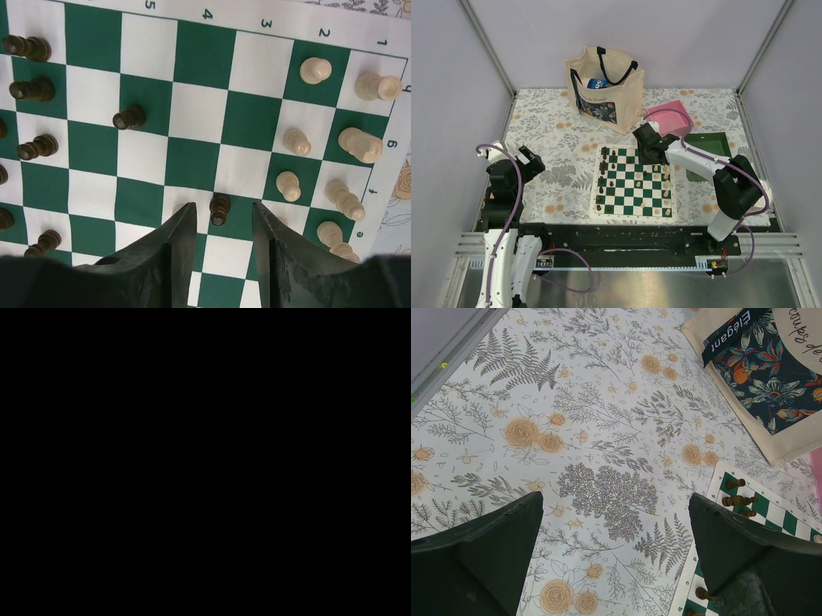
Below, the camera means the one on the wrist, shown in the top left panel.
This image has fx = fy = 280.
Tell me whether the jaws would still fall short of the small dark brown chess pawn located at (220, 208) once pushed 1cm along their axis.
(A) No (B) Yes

B

